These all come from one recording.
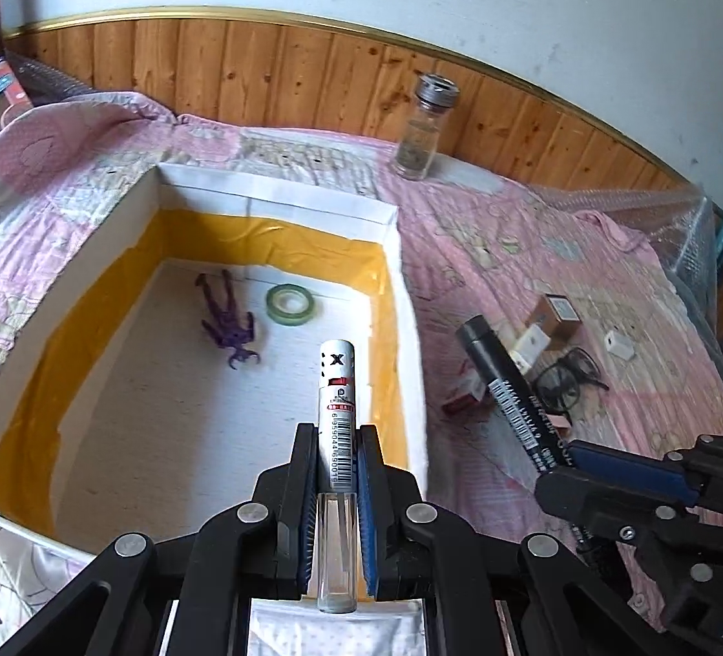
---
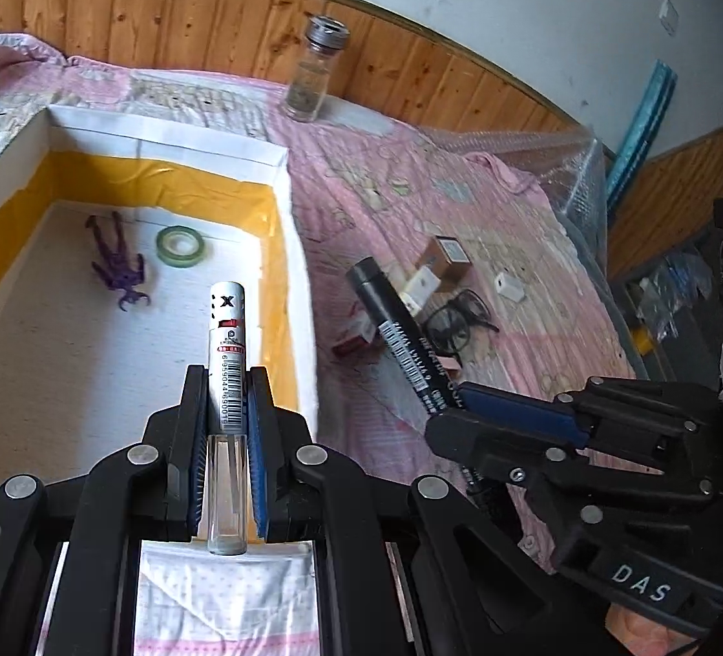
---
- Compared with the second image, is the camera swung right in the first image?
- No
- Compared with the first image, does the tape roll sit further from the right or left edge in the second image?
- Right
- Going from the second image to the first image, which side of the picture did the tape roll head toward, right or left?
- Right
